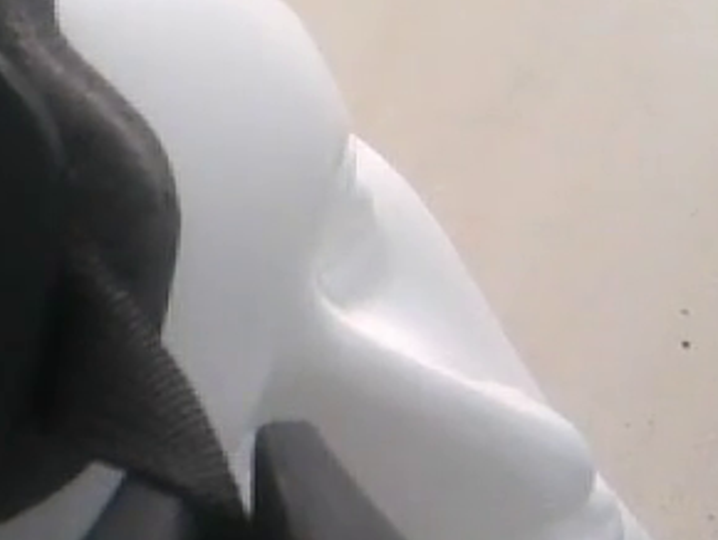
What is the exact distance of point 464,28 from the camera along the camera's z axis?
654 millimetres

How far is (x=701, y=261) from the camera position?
497 mm

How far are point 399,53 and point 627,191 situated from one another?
18.2 cm

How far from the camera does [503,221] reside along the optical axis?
0.56 meters

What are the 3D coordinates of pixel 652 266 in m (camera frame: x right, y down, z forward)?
(0.116, -0.002, 0.507)

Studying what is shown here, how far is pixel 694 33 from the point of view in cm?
57.1

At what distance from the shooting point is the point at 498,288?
537 millimetres

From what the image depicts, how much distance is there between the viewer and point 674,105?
551mm

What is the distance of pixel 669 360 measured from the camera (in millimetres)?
478

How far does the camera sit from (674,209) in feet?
1.70

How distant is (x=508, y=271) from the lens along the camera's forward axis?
21.29 inches

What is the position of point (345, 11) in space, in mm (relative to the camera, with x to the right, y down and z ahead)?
(-8, -152, 718)

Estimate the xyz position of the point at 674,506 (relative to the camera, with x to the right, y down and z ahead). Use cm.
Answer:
(10.8, 8.1, 44.2)
